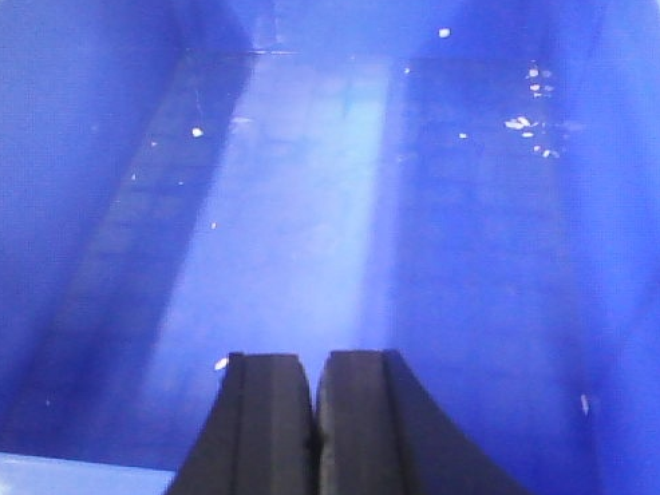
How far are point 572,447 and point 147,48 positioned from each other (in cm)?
40.3

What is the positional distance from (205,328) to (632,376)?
23.0 cm

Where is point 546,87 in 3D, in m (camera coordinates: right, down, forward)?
(0.174, -0.129, 0.535)

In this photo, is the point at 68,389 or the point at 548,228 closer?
the point at 68,389

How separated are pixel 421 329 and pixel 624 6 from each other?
8.25 inches

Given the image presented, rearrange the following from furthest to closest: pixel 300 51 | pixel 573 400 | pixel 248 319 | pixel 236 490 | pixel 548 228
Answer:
pixel 300 51
pixel 548 228
pixel 248 319
pixel 573 400
pixel 236 490

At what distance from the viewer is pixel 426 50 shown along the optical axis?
56.4 centimetres

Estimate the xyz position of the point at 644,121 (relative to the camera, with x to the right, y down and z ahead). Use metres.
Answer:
(0.150, -0.061, 0.320)

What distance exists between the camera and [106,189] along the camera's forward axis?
459 millimetres

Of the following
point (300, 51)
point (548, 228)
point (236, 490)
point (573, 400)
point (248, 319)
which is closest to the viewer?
point (236, 490)

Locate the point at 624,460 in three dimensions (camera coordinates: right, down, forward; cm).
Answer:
(13.5, 9.8, 31.5)

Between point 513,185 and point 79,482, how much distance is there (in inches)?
14.69

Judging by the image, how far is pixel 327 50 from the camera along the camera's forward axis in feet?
1.883

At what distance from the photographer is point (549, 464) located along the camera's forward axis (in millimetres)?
343

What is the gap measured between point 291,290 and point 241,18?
0.272m

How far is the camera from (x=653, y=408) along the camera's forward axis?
289 mm

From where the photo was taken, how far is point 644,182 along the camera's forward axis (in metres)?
0.317

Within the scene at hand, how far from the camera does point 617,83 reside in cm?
36.1

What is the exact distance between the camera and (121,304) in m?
0.411

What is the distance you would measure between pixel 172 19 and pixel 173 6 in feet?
0.039

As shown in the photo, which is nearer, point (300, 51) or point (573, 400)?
point (573, 400)

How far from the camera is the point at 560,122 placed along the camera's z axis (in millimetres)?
495

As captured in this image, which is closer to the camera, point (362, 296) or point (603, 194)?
point (603, 194)
